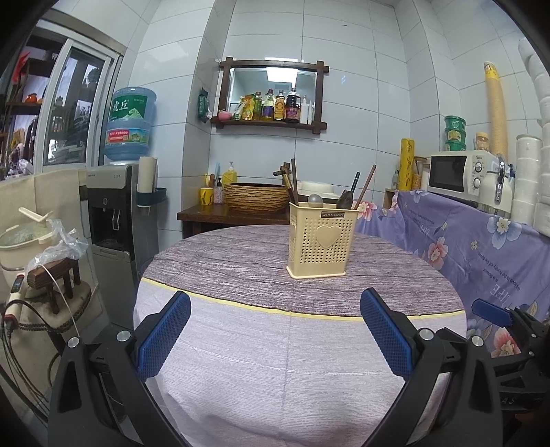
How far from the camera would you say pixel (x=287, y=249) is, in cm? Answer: The depth is 60.4 cm.
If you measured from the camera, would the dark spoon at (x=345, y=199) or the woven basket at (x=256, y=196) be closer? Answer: Should be the dark spoon.
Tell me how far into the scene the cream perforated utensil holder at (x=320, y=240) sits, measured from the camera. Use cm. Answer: Somewhere near 42.7 cm.
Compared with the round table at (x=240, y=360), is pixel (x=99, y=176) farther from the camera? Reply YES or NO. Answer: YES
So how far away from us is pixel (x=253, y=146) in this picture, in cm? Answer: That's 134.6 cm.
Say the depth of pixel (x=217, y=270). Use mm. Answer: Around 449 mm.
